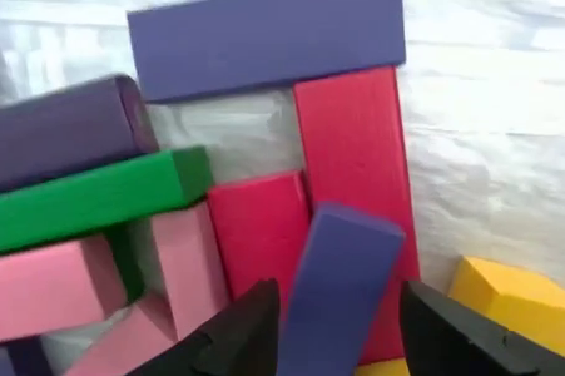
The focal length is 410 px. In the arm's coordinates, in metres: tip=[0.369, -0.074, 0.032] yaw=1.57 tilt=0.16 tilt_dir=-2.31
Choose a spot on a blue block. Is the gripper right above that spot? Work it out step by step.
Blue block: at (331, 318)
Spot straight below the gripper: (347, 281)
Offset right in the image: about -0.004 m
Offset up in the image: about -0.012 m
Image right, in the arm's axes = (cos(yaw), sin(yaw)) = (cos(1.57), sin(1.57)) = (0.001, 1.000)
Image up, in the arm's axes = (-sin(yaw), cos(yaw)) = (-1.000, 0.001)
Move = offset right * image right + offset up * image up = -0.004 * (0.001, 1.000) + (-0.012) * (-1.000, 0.001) = (0.012, -0.004) m
Goal = tip + move = (0.369, -0.074) + (0.012, -0.004) = (0.381, -0.078) m
Length of the move = sqrt(0.012^2 + (-0.004)^2) = 0.013 m
Lined up (within 0.02 m)? 0.013 < 0.02, so yes
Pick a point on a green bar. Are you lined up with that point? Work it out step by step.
Green bar: at (50, 214)
Spot straight below the gripper: (347, 281)
Offset right in the image: about -0.083 m
Offset up in the image: about 0.020 m
Image right, in the arm's axes = (cos(yaw), sin(yaw)) = (cos(1.57), sin(1.57)) = (0.001, 1.000)
Image up, in the arm's axes = (-sin(yaw), cos(yaw)) = (-1.000, 0.001)
Move = offset right * image right + offset up * image up = -0.083 * (0.001, 1.000) + 0.020 * (-1.000, 0.001) = (-0.020, -0.083) m
Goal = tip + move = (0.369, -0.074) + (-0.020, -0.083) = (0.349, -0.157) m
Length of the move = sqrt((-0.020)^2 + (-0.083)^2) = 0.085 m
Lined up (within 0.02 m)? 0.085 >= 0.02, so no
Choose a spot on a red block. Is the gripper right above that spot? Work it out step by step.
Red block: at (353, 163)
Spot straight below the gripper: (347, 281)
Offset right in the image: about 0.001 m
Offset up in the image: about 0.033 m
Image right, in the arm's axes = (cos(yaw), sin(yaw)) = (cos(1.57), sin(1.57)) = (0.001, 1.000)
Image up, in the arm's axes = (-sin(yaw), cos(yaw)) = (-1.000, 0.001)
Move = offset right * image right + offset up * image up = 0.001 * (0.001, 1.000) + 0.033 * (-1.000, 0.001) = (-0.033, 0.001) m
Goal = tip + move = (0.369, -0.074) + (-0.033, 0.001) = (0.336, -0.073) m
Length of the move = sqrt((-0.033)^2 + 0.001^2) = 0.033 m
Lined up (within 0.02 m)? 0.033 >= 0.02, so no
